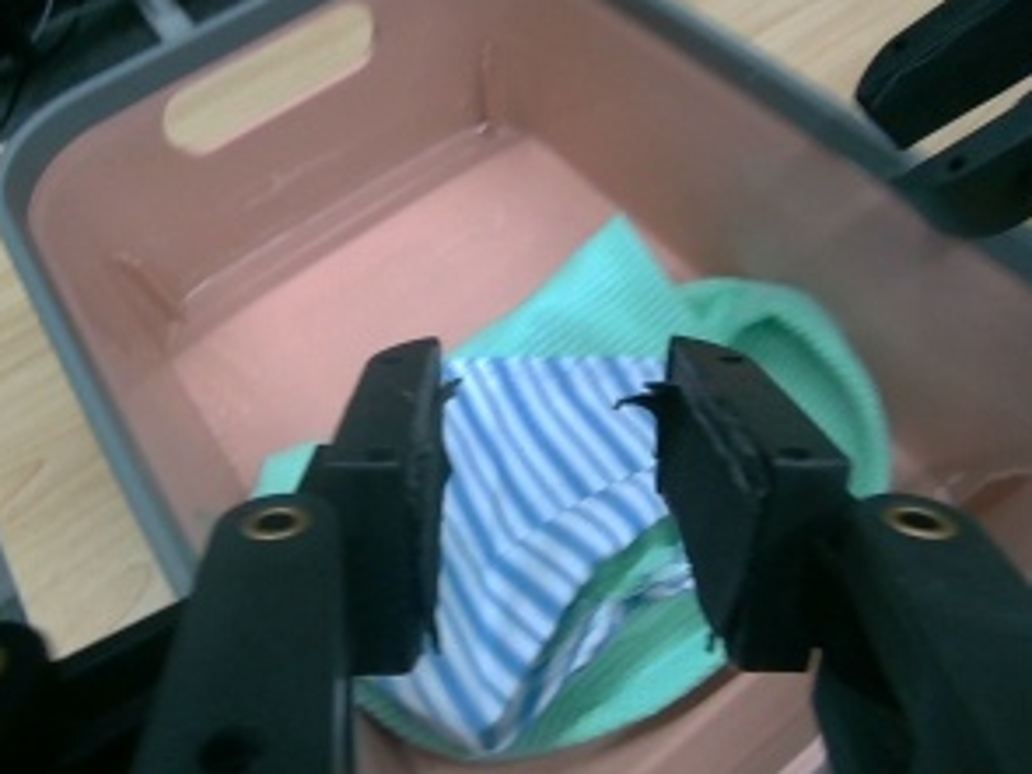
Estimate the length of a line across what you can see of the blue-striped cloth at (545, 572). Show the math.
Actual size: about 11.7 cm
Endpoints: (503, 750), (598, 358)
Size in pixels = sqrt((598 - 503)^2 + (750 - 358)^2) = 403 px
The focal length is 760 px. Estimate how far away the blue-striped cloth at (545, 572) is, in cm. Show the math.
Distance from the camera = focal length * actual size / size in pixels = 760 * 11.7 / 403 = 22.1 cm
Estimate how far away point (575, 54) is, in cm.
26.7
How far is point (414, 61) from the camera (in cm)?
29.2
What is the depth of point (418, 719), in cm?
18.2
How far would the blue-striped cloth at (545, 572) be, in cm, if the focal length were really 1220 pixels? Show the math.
Distance from the camera = focal length * actual size / size in pixels = 1220 * 11.7 / 403 = 35.4 cm
